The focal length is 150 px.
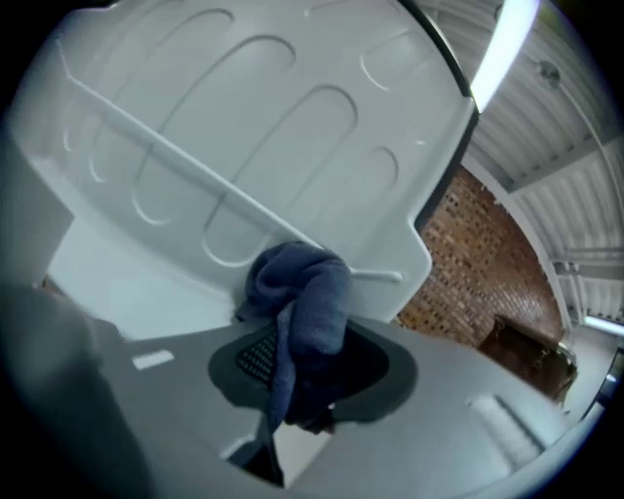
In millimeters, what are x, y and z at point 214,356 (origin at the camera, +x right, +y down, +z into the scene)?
(-43, 49, 47)

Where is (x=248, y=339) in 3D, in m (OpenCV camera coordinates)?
(-0.035, 0.052, 0.066)

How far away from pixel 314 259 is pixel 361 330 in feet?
0.188

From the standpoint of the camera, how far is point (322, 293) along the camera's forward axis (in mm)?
91

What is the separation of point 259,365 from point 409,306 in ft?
5.615

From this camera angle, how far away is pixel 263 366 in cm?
7.5

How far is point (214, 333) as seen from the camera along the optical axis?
0.062 metres

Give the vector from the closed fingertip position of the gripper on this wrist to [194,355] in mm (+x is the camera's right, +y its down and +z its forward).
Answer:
(-43, -6, -64)

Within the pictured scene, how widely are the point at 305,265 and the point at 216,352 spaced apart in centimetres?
7.7

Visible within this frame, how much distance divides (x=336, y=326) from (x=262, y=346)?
46 millimetres

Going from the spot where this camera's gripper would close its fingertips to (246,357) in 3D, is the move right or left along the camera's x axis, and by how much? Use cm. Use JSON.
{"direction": "left", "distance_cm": 2.7}

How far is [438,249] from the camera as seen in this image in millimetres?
1235

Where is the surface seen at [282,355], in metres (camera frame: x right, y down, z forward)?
(-0.021, 0.075, 0.083)

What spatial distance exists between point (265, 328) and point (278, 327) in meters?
0.010

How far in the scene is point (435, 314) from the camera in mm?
1153

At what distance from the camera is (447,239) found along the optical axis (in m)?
1.198

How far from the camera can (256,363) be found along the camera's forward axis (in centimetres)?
6.9

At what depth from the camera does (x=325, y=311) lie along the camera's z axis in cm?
8.6

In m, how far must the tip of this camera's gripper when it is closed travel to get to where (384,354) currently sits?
0.065

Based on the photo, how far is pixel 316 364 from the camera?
76 mm
